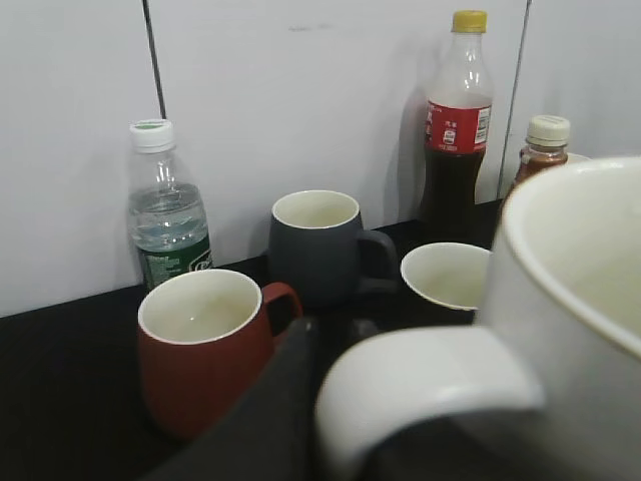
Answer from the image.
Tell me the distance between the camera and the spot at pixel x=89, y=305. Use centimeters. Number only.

42.7

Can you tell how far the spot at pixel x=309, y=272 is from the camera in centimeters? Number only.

41.0

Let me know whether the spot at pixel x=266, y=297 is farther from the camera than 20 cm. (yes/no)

yes

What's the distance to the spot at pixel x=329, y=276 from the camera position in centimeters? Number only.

41.2

